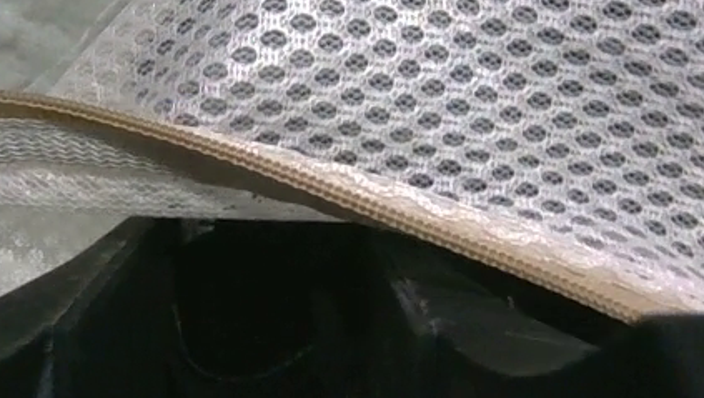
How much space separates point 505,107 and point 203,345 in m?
0.07

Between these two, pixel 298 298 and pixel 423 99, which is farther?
pixel 298 298

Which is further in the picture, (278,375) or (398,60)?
(278,375)

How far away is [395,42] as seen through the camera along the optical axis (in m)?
0.12

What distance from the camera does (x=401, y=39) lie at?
0.381ft

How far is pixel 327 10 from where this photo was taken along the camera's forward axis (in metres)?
0.12

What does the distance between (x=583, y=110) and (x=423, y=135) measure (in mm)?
27

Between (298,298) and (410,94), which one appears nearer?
(410,94)

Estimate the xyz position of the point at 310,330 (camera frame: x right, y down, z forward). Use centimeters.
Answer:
(-0.8, 2.5, 14.1)

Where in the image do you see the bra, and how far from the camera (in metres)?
[267,377], 0.143 metres

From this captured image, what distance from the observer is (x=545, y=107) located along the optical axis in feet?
0.39

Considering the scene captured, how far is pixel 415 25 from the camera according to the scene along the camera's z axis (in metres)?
0.12

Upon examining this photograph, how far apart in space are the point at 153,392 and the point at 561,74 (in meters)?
0.09

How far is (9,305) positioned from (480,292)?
0.06 metres

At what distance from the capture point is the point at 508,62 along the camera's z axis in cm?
11.8

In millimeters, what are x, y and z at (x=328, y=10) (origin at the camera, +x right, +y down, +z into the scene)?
(-4, -31, 116)

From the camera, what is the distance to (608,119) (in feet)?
0.39

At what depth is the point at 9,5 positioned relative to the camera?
0.19 meters
